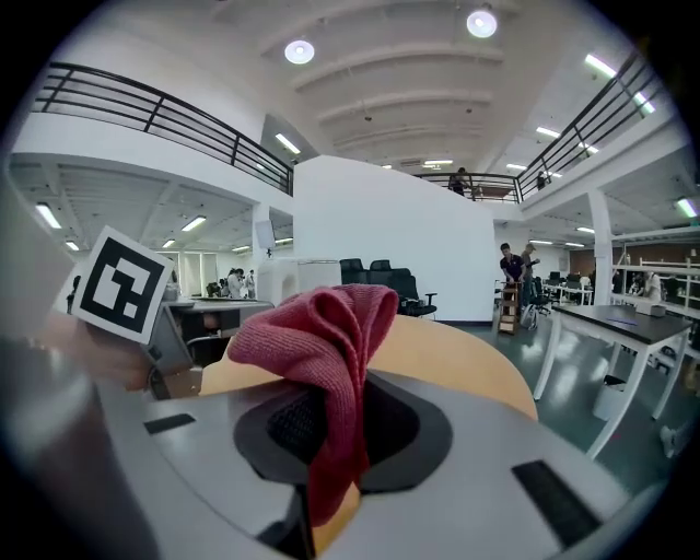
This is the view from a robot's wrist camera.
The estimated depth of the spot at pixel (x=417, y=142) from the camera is 16.9 ft.
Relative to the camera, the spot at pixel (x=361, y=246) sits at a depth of 10.5 ft.
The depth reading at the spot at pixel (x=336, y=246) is 11.1 ft.
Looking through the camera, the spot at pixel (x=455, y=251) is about 8.7 ft away.
